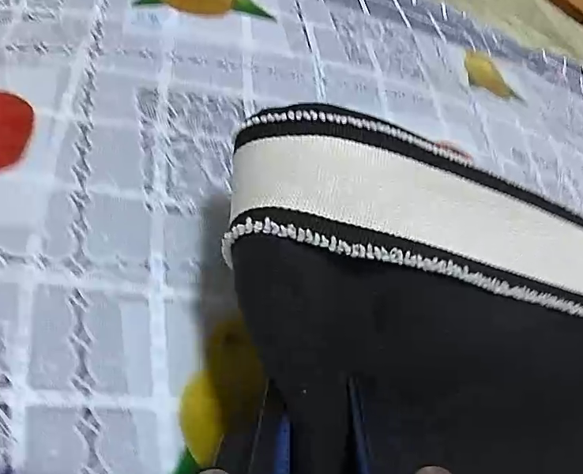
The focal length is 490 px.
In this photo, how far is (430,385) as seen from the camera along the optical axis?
147 millimetres

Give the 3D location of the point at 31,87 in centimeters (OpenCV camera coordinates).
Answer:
(-11.2, -6.5, 18.1)

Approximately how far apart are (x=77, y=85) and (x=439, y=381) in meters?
0.188

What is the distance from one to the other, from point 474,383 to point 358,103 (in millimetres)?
172

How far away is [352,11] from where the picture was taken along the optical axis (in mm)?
328

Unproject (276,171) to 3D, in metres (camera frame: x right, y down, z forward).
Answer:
(-0.005, -0.019, 0.142)

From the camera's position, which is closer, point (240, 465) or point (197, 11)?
point (240, 465)

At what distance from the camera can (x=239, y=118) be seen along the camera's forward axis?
22.0 centimetres

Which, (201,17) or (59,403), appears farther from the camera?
(201,17)

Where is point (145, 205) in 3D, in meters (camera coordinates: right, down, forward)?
(-0.053, -0.012, 0.171)

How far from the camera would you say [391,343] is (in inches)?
5.78

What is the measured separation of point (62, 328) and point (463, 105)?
289 mm

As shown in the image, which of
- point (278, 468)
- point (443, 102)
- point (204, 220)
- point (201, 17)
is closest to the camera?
point (278, 468)

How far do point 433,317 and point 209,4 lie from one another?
0.216m

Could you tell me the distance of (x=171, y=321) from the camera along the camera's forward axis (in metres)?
0.149

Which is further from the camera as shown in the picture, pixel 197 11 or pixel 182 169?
pixel 197 11

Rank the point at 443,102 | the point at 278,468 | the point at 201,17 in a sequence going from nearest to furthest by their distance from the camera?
the point at 278,468
the point at 201,17
the point at 443,102

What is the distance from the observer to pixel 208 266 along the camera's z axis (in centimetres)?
16.7

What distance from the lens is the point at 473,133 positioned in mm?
303

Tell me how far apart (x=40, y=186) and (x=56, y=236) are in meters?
0.023

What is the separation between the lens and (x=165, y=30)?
0.769ft

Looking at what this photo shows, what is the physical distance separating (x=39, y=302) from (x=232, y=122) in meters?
0.121

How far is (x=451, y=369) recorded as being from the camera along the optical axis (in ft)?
0.498
